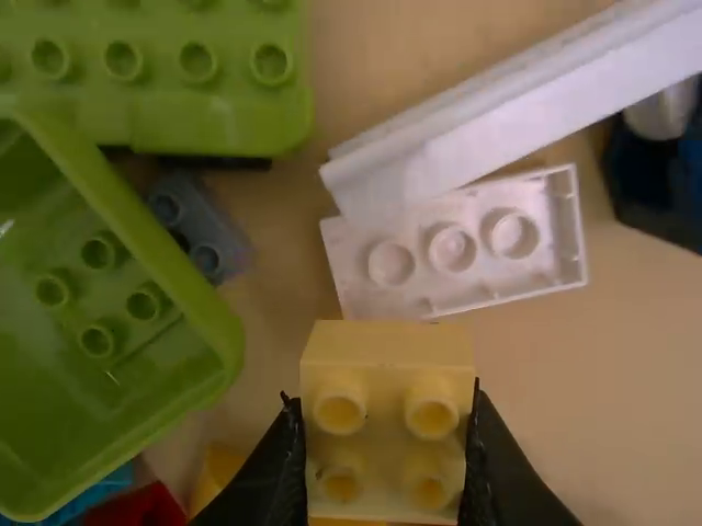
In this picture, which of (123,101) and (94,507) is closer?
(123,101)

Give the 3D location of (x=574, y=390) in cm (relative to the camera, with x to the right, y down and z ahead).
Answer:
(6.8, 3.9, 13.5)

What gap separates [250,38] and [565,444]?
0.149 metres

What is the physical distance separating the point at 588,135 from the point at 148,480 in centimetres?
17.8

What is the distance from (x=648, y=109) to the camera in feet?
0.305

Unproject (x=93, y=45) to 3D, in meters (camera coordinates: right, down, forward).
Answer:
(-0.057, -0.047, 0.090)

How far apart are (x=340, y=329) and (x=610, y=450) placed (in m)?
0.108

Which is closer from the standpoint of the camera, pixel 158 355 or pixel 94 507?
pixel 158 355

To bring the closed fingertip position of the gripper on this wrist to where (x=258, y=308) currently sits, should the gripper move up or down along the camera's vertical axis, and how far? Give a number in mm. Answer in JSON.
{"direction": "up", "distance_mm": 22}

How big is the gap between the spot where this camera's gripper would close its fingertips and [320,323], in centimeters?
2.4

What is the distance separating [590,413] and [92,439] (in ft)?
0.474

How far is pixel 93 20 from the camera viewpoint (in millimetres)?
88

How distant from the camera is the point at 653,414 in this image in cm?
13.6

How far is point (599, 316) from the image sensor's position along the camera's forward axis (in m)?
0.128

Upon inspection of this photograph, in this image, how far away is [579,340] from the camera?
13.0 centimetres

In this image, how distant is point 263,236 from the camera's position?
0.410 ft

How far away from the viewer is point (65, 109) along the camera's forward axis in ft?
0.304

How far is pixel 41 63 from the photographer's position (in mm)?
91

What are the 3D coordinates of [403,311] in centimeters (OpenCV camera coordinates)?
(1.2, 1.2, 11.8)

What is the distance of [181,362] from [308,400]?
0.043 meters

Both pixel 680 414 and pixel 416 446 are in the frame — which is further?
pixel 680 414

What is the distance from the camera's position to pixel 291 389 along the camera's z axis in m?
0.137

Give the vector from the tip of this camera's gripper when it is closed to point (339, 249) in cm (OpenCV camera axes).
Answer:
(-0.6, -3.9, 1.9)

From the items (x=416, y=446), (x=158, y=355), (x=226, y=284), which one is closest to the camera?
(x=416, y=446)

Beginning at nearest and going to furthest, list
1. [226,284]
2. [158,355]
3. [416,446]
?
[416,446] → [158,355] → [226,284]

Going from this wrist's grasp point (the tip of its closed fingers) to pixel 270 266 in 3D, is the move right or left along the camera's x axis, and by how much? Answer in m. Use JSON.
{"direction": "left", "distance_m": 0.027}

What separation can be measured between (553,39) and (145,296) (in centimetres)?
11.9
